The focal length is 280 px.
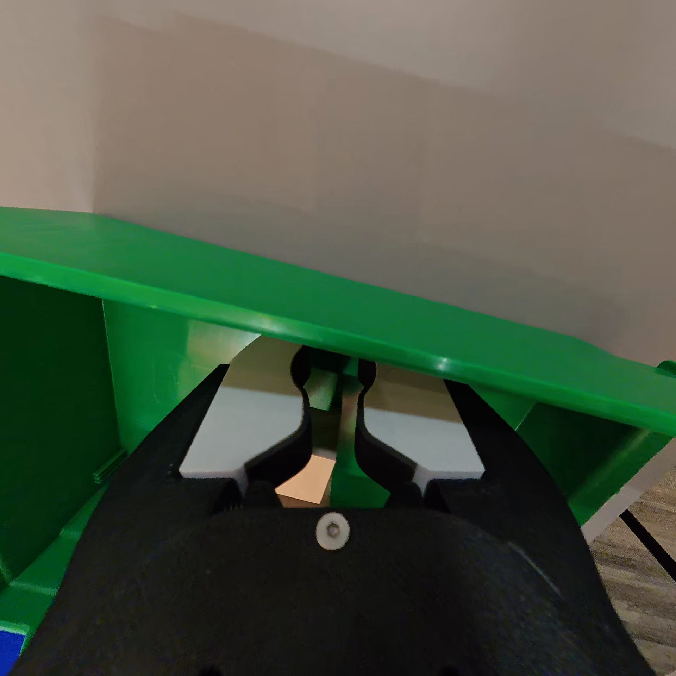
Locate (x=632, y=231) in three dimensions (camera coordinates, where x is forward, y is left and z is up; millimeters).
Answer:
(131, -136, 49)

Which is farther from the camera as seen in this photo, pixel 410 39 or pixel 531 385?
pixel 410 39

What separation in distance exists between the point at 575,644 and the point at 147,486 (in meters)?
0.076

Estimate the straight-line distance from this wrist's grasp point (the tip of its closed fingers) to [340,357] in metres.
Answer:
0.023

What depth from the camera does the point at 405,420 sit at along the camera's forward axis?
0.244ft

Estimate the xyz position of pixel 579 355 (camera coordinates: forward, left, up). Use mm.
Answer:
(95, -81, -6)

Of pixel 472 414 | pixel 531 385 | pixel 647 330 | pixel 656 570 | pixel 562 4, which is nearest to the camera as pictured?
pixel 531 385

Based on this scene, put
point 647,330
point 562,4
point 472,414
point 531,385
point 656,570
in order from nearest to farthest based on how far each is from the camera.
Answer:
point 531,385, point 472,414, point 562,4, point 647,330, point 656,570

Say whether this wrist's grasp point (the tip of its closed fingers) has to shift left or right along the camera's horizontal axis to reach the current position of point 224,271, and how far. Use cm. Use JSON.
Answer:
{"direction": "left", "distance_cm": 3.2}

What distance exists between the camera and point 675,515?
117.1 centimetres

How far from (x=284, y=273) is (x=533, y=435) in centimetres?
17.1

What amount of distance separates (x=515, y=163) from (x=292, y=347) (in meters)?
0.124

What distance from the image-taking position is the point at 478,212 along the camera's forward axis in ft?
0.434

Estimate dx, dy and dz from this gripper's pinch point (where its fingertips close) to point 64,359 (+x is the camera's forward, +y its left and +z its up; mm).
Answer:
(6, 144, -21)

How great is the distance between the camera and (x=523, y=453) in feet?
0.218

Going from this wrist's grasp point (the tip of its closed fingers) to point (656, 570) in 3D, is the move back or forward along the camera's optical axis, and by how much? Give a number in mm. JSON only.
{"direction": "forward", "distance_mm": 1198}

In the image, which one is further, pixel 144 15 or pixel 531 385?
pixel 144 15

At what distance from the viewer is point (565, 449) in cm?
14.7

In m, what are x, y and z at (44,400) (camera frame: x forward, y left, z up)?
(0.146, 0.151, -0.032)

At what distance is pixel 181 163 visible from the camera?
0.132 meters

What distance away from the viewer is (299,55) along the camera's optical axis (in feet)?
0.370

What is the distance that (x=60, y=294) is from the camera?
0.455 feet

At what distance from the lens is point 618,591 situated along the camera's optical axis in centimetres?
142.1

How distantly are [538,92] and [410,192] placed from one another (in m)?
0.058

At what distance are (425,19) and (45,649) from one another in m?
0.192

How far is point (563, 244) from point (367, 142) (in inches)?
4.07

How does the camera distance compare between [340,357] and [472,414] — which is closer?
[472,414]
